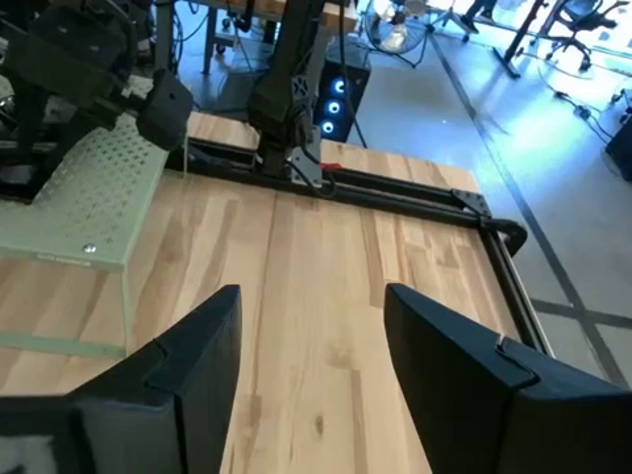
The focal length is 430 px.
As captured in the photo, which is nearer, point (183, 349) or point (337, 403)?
point (183, 349)

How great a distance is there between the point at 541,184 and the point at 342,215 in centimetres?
252.6

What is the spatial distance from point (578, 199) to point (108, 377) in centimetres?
316.8

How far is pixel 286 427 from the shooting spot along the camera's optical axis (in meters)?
0.423

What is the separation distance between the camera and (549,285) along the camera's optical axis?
207.3 centimetres

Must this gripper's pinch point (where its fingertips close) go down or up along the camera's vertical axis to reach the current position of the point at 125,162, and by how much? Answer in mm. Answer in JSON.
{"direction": "up", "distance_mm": 92}

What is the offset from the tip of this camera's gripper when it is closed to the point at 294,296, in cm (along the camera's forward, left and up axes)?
(43.3, 3.0, -5.8)

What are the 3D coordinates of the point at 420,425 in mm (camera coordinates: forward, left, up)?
(89, -21, -39)

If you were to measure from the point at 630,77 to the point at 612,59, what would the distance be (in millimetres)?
238

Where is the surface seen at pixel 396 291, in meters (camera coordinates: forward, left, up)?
(0.103, -0.019, -0.013)

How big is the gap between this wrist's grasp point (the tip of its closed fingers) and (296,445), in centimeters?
35.5

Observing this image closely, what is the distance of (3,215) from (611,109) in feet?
15.645

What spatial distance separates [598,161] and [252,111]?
11.289 ft

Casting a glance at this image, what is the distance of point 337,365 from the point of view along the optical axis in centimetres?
48.8

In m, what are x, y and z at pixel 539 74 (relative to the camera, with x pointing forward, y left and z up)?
(4.476, -2.248, 1.647)

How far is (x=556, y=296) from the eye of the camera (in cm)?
202.0

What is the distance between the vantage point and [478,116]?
334.9 cm

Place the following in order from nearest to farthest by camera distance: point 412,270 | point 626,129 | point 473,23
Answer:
point 412,270, point 626,129, point 473,23

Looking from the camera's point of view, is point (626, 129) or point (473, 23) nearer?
point (626, 129)

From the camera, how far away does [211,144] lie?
2.280 feet

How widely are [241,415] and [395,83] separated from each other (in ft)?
11.179

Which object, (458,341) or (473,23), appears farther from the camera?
(473,23)

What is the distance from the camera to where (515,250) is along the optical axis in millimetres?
731

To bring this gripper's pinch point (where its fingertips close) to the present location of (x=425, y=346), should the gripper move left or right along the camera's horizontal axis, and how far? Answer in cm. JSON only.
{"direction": "right", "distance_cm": 2.0}

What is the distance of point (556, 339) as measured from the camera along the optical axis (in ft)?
5.985

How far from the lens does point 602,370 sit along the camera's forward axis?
1.763 metres

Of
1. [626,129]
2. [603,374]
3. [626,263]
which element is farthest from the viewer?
[626,129]
